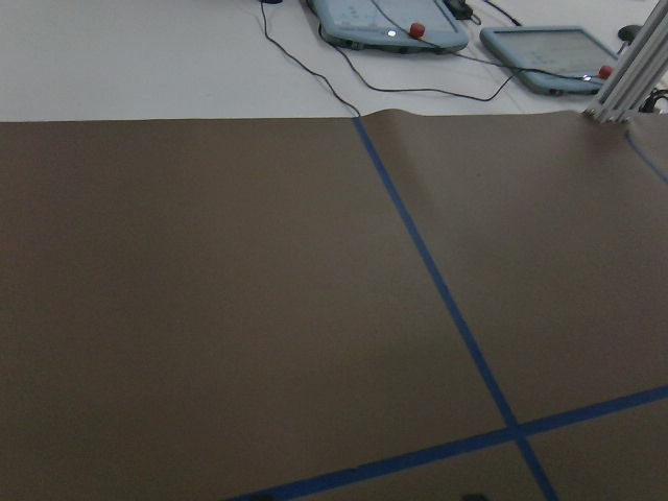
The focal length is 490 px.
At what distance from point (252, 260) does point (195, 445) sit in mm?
162

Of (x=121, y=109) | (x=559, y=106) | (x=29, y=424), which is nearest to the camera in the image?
(x=29, y=424)

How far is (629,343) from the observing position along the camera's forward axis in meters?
0.449

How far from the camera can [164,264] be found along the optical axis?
1.345 feet

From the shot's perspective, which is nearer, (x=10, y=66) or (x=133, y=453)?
(x=133, y=453)

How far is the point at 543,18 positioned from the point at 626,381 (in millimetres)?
1065

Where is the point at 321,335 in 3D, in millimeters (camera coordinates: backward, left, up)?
(-396, 10, -67)

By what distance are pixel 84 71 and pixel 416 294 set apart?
606 mm

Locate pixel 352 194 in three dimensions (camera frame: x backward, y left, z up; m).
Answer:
(-0.507, -0.018, 0.061)

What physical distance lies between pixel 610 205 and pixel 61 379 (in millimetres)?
591

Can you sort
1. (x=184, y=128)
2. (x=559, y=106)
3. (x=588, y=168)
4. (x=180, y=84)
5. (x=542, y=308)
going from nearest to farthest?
(x=542, y=308) < (x=184, y=128) < (x=588, y=168) < (x=180, y=84) < (x=559, y=106)

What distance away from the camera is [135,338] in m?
0.364

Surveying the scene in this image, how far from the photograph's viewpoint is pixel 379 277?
445 mm

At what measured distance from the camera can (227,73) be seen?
2.574ft

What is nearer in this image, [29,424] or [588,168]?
[29,424]

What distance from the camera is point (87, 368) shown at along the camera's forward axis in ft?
1.128

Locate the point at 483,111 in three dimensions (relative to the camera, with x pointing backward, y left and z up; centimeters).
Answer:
(-86.3, -26.5, 25.3)

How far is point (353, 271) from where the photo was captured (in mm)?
443

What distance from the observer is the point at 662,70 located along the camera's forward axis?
0.639m

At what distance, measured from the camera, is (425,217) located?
505 millimetres

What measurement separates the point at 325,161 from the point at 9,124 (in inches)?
12.47

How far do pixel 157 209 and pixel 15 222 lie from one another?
11.4cm

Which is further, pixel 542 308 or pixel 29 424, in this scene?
pixel 542 308
